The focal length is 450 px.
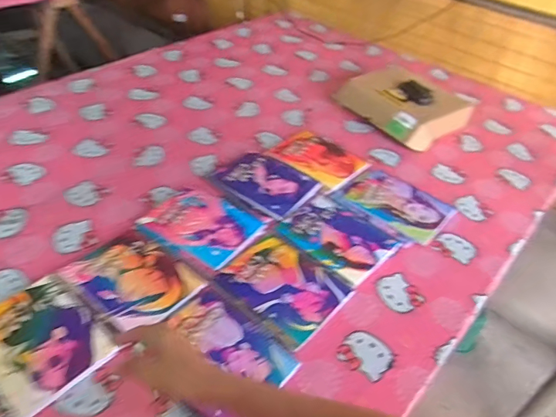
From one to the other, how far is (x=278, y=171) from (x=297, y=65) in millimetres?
591

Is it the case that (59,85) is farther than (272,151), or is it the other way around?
(59,85)

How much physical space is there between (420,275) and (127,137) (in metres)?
0.768

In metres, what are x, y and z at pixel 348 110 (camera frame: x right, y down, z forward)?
(0.196, -0.271, 1.238)

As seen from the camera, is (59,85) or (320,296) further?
(59,85)

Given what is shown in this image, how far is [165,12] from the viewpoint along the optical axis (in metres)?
2.406

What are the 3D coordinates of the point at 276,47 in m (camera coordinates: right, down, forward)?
(-0.003, -0.554, 1.552)

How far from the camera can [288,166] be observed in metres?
1.035

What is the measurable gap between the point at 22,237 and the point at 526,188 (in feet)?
3.659

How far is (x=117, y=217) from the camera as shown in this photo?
0.891 metres

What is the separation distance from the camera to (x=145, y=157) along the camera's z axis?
41.37 inches

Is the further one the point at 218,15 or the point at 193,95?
the point at 218,15

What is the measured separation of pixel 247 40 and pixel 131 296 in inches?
45.14

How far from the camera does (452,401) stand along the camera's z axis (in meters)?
1.632

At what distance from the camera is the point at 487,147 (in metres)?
1.258

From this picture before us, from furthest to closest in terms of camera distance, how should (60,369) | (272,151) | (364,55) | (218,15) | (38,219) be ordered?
(218,15)
(364,55)
(272,151)
(38,219)
(60,369)

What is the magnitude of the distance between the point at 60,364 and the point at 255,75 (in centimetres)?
104.6

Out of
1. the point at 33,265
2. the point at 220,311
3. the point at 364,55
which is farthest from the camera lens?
the point at 364,55

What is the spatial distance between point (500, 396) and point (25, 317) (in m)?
1.679

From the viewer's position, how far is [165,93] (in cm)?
130.5

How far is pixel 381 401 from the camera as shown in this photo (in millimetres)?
650

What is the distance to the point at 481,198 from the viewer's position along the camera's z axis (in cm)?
105.0

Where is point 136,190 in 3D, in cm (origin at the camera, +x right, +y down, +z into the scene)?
(-29.9, -3.8, 96.5)
